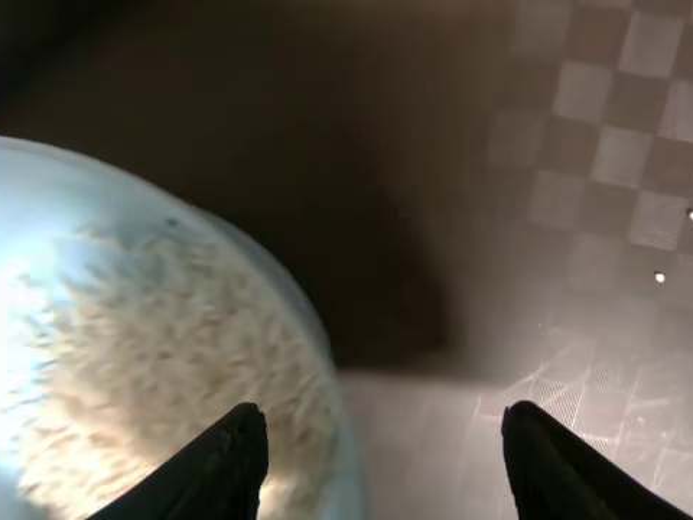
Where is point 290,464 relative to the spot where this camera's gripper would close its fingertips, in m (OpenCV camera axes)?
(-0.018, 0.011, 0.008)

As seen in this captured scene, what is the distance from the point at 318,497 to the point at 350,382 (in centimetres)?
2.8

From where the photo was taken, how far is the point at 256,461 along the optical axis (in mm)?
90

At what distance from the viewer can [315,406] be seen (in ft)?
0.330

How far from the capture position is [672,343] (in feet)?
0.358

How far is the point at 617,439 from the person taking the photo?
11.5 cm

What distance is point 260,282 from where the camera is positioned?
106mm

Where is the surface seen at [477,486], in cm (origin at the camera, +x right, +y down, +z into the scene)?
(3.5, 6.0, 12.2)

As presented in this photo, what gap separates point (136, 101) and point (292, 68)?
0.127ft

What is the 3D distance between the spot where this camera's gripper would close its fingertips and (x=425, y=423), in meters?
0.030

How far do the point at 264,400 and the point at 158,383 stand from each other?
0.088 feet

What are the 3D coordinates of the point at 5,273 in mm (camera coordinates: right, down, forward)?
(-82, 3, 119)

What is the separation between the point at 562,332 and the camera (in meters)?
0.112

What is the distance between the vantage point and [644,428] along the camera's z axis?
113 mm

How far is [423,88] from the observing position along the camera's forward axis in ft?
0.351

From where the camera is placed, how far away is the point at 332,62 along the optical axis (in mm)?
109

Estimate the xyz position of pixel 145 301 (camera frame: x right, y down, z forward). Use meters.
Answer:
(-0.047, 0.010, 0.114)

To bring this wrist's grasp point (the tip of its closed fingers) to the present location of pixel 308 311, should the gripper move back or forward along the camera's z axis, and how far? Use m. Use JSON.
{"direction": "forward", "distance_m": 0.018}

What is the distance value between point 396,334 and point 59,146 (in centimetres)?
9.5

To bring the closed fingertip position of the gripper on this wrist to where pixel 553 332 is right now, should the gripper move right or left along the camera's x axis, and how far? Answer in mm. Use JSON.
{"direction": "right", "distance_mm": 45}

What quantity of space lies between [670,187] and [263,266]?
3.79 inches

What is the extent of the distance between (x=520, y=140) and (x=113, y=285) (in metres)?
0.102
